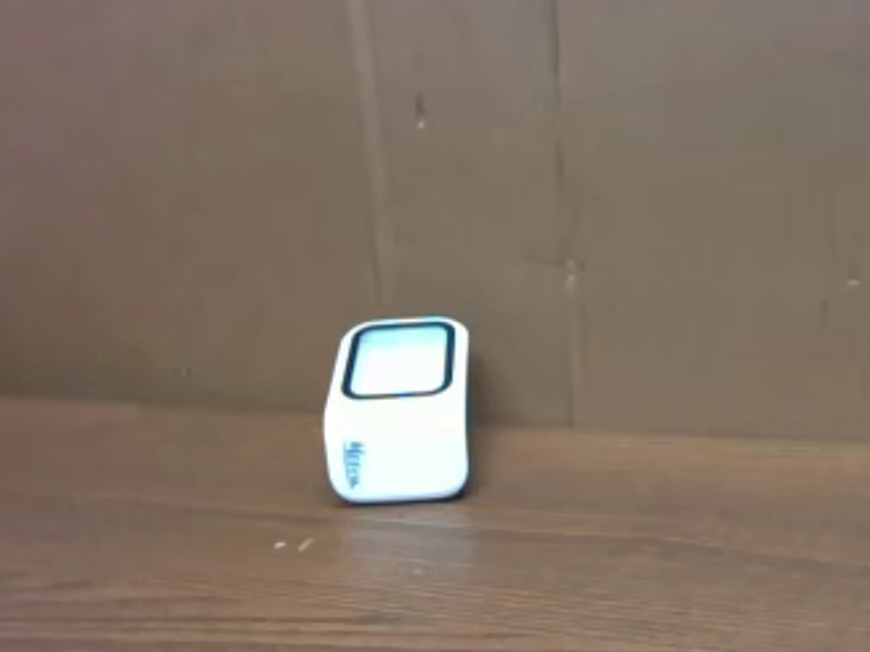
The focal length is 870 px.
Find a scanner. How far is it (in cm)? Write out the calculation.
Pixel: (403, 405)
Endpoints: (322, 413), (468, 409)
Apparent size = √((468 − 322)² + (413 − 409)²) = 146 px
True size ≈ 9.2 cm
Depth = focal length × true size ÷ apparent size = 870 × 9.2 ÷ 146 = 54.8 cm
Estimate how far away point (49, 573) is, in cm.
49.7
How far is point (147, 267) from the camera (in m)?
0.707
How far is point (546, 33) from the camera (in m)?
0.552
